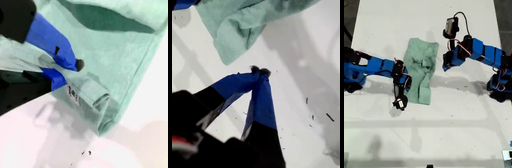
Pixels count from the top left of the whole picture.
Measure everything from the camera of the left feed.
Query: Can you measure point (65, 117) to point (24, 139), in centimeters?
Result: 7.6 centimeters
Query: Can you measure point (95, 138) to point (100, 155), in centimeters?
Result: 1.6 centimeters
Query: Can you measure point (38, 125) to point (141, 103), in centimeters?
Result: 12.2 centimeters
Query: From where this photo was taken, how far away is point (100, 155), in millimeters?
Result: 135 millimeters
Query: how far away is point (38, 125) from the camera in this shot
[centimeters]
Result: 18.2 centimeters
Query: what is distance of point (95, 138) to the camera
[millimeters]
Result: 139 millimeters
